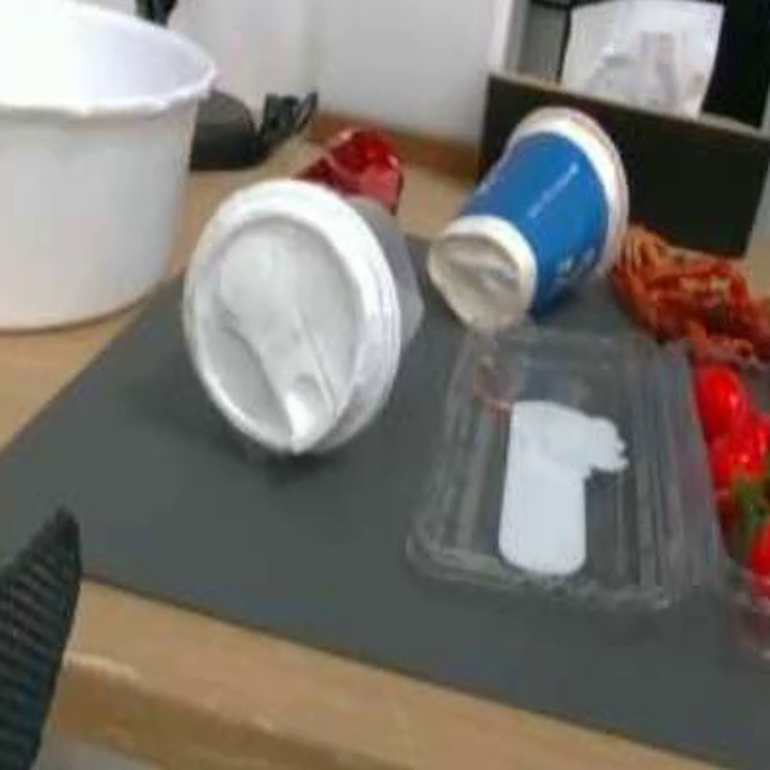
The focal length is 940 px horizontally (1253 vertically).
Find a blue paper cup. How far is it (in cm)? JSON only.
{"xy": [539, 226], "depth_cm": 53.8}
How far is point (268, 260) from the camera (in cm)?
37.5
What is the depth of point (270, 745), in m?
0.282
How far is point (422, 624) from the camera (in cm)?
32.9
